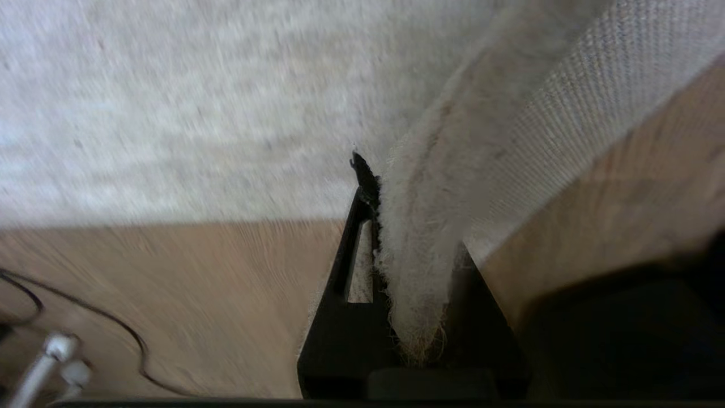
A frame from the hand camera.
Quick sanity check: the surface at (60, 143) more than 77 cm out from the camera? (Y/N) N.
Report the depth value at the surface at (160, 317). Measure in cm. 64.9 cm.
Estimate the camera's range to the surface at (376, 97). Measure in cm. 31.1 cm.
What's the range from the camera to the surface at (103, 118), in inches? 13.7 in.
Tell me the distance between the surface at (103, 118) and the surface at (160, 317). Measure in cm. 42.5 cm.
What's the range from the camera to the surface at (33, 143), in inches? 14.8 in.
